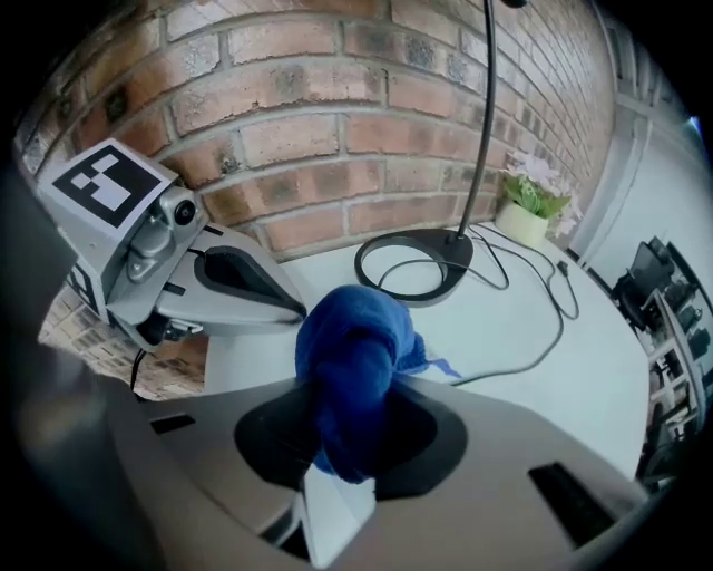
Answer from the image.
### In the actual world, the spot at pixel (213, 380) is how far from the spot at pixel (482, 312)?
0.314 m.

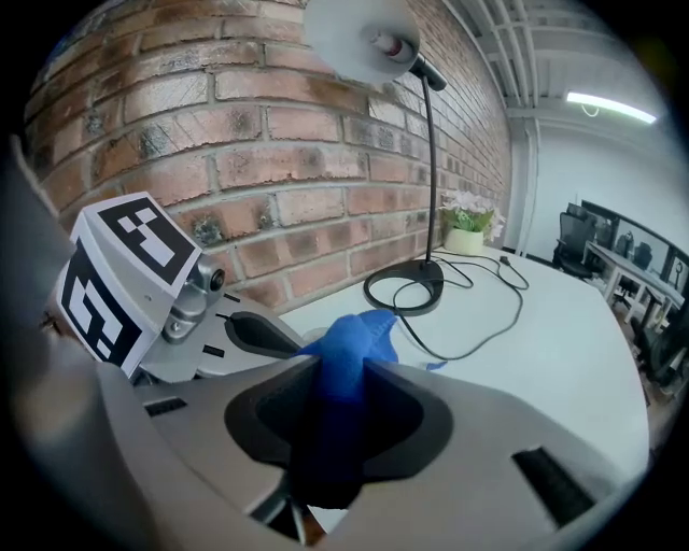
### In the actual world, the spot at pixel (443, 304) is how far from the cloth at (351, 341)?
0.229 m.

